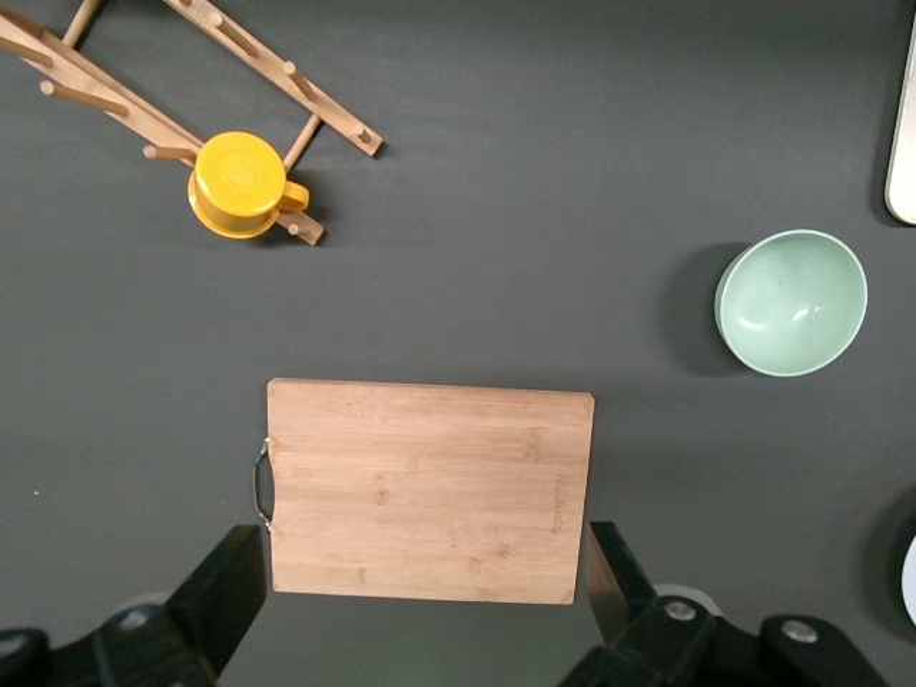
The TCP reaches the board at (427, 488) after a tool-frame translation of 2.7 cm left, 12.0 cm down and 40.9 cm forward.
